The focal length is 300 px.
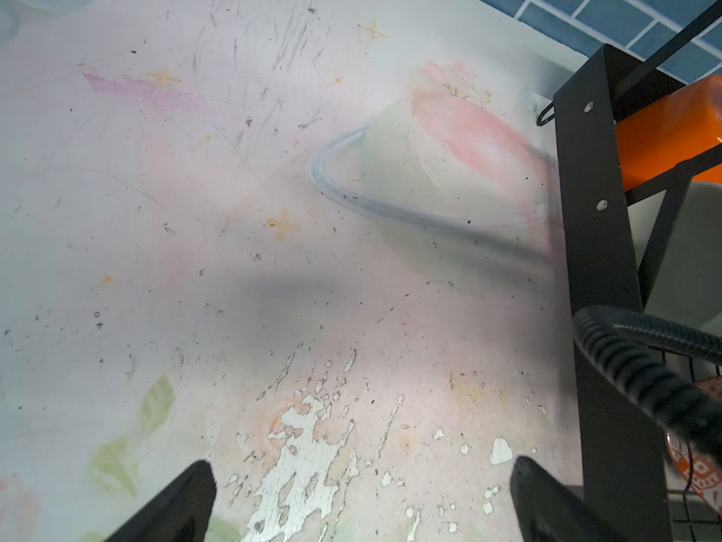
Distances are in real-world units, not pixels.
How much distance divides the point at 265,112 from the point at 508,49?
299 millimetres

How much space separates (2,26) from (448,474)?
16.54 inches

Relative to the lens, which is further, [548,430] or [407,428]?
[548,430]

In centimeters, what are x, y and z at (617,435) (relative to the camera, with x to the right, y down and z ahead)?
(17.7, 10.6, 20.3)

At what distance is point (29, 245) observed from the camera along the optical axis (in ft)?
0.60

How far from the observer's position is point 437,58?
1.080 ft

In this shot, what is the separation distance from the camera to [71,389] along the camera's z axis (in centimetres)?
16.7

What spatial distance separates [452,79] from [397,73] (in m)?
0.06

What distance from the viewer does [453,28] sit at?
1.149ft

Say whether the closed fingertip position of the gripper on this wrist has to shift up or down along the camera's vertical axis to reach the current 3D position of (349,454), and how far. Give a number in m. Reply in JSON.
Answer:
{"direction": "down", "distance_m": 0.058}

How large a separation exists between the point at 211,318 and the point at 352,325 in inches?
3.74

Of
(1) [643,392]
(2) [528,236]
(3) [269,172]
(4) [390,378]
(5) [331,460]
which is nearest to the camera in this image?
(1) [643,392]

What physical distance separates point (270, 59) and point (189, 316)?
0.21 m

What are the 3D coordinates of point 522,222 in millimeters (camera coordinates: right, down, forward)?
(156, -42, 297)

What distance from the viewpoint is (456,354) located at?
238 mm

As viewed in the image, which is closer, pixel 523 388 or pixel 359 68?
pixel 523 388

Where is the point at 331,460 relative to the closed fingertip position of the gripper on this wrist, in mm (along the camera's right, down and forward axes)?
(-19, 59, 100)

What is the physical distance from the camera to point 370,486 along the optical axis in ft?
0.63

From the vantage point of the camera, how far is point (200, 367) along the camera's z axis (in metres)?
0.19

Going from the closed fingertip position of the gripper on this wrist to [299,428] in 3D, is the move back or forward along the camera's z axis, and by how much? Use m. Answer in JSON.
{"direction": "forward", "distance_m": 0.100}

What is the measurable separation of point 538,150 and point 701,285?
189 millimetres

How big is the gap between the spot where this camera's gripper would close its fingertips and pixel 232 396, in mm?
126

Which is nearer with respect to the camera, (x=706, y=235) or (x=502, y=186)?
(x=706, y=235)

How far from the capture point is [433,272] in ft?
0.83

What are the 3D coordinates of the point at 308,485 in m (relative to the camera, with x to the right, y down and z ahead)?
(-0.033, 0.126, 0.183)

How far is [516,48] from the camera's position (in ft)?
1.22

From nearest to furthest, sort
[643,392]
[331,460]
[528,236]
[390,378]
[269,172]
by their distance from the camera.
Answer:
[643,392]
[331,460]
[390,378]
[269,172]
[528,236]
